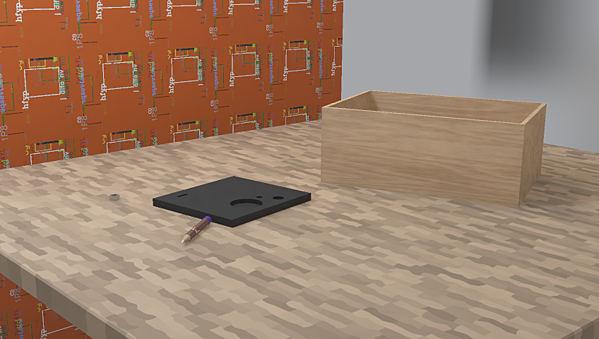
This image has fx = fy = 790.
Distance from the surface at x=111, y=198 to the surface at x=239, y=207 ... 189 mm
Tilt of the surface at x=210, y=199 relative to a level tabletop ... 0°
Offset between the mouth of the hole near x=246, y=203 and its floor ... 6 mm
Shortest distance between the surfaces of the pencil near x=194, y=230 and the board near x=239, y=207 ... 5 mm
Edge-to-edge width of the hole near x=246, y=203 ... 45 mm
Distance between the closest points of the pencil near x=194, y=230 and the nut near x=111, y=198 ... 169 mm
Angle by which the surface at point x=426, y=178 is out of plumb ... 0°
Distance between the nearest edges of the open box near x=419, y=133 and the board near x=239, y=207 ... 89 mm
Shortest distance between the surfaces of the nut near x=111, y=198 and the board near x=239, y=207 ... 60 mm
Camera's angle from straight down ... 76°
